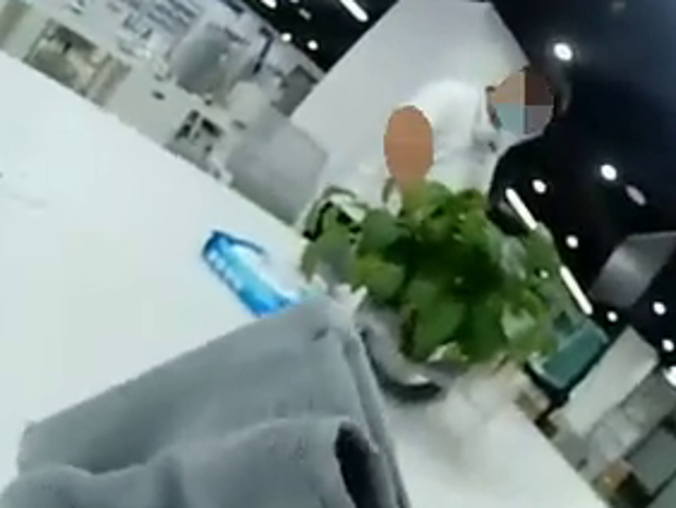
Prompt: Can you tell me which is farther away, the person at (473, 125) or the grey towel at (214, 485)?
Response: The person

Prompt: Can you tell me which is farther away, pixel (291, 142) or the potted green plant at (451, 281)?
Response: Pixel (291, 142)

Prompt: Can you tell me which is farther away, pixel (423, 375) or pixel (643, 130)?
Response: Pixel (643, 130)

